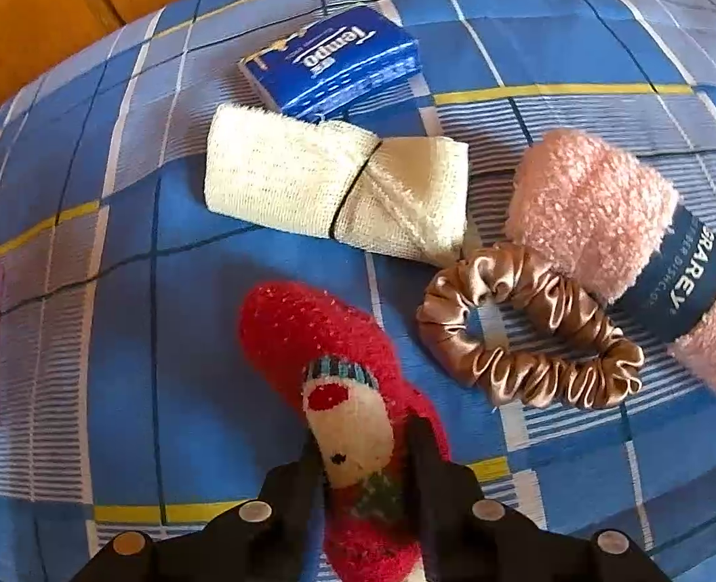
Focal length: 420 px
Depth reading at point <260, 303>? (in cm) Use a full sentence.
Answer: Point <260, 303> lies at roughly 13.0cm from the camera.
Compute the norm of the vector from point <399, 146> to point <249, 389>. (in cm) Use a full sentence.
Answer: Point <399, 146> and point <249, 389> are 10.2cm apart.
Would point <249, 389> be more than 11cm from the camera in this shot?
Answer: Yes
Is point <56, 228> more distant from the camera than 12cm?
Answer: Yes
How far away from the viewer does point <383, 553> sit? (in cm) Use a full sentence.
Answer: The depth of point <383, 553> is 8.6cm.
